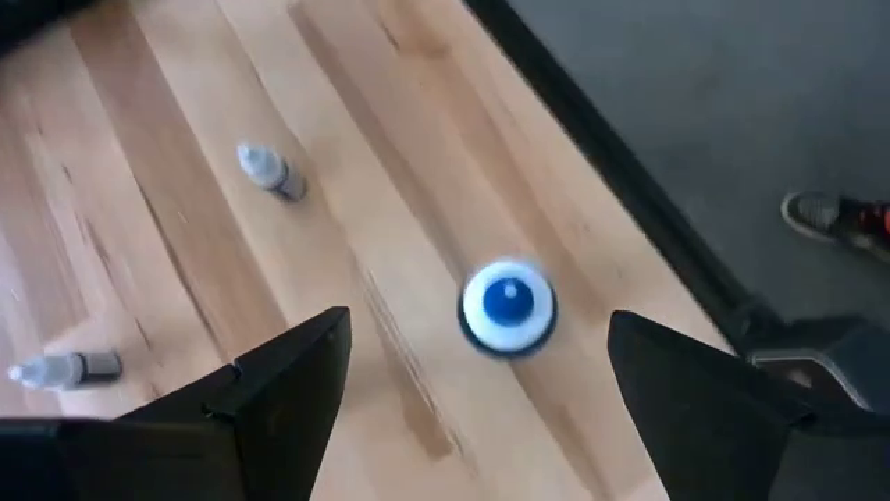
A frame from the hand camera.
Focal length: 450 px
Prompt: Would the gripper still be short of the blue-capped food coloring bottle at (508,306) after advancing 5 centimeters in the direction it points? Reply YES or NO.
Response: NO.

